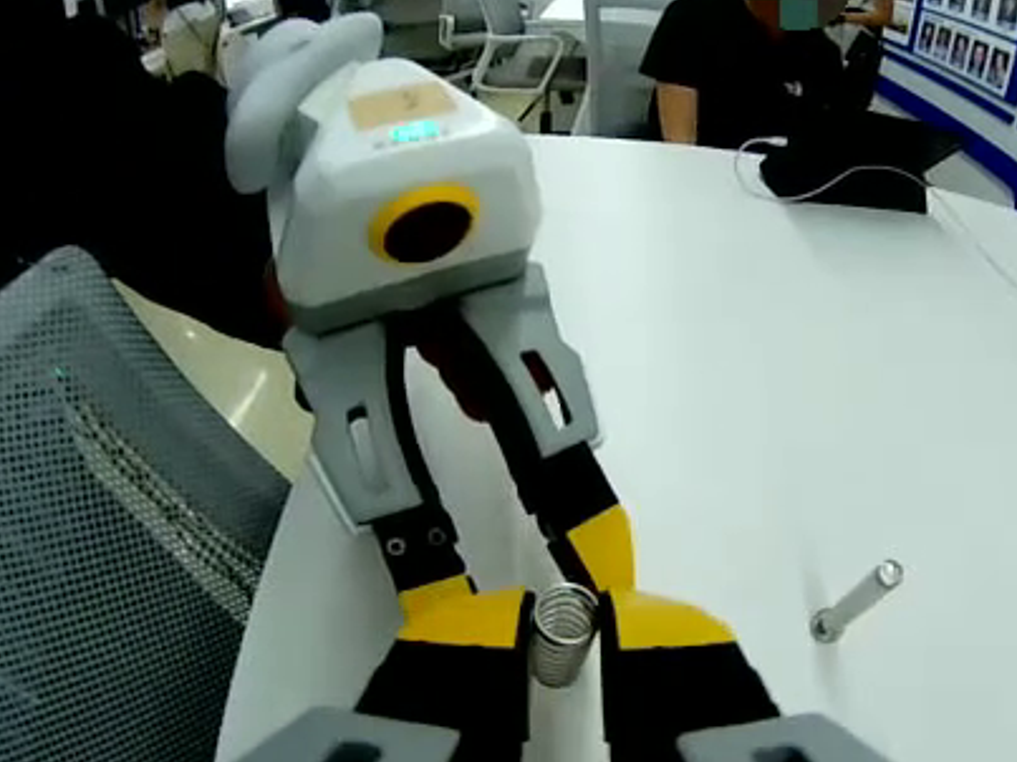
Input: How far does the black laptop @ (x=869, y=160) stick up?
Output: ~9.7 cm.
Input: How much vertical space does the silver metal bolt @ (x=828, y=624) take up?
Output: ~5.9 cm.
